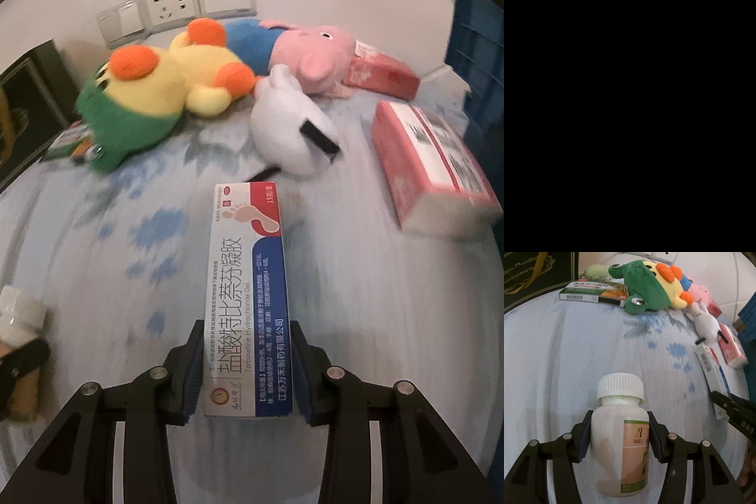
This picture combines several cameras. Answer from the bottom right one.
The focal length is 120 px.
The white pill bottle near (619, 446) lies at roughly 7.3 cm from the camera.
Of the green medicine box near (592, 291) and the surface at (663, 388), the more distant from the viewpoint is the green medicine box near (592, 291).
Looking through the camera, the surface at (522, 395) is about 10.1 cm away.
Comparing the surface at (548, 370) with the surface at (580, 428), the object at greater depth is the surface at (548, 370).
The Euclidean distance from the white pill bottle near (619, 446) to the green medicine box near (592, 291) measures 25.5 cm.
